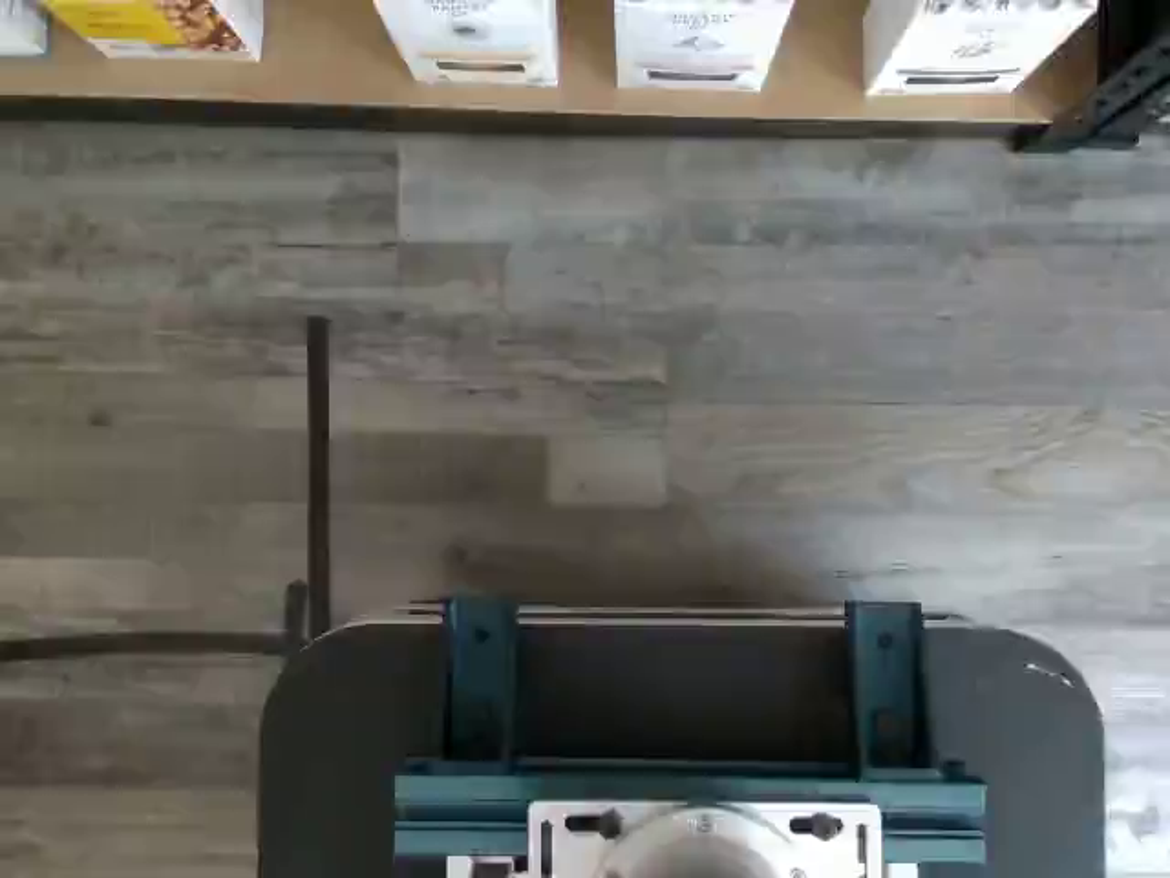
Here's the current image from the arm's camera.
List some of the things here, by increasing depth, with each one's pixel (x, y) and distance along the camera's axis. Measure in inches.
- white box: [911, 46], 31.9 in
- white box: [690, 44], 32.4 in

